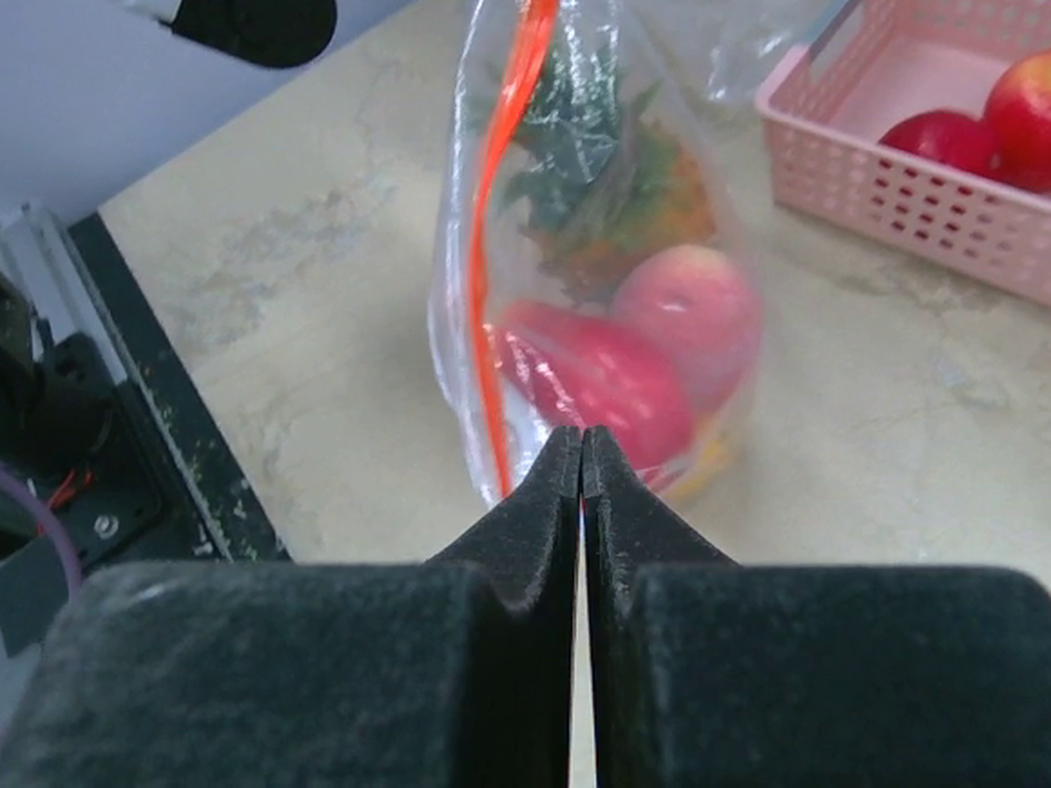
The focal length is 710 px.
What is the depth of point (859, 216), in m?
0.45
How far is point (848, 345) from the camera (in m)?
0.43
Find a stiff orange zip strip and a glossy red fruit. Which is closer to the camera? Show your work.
Stiff orange zip strip: pixel (540, 13), depth ≈ 24.4 cm
Glossy red fruit: pixel (950, 136), depth ≈ 39.9 cm
Compare the depths: 24.4 < 39.9
Answer: stiff orange zip strip
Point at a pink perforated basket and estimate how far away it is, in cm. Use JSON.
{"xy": [943, 8], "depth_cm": 51.1}
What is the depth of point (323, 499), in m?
0.45
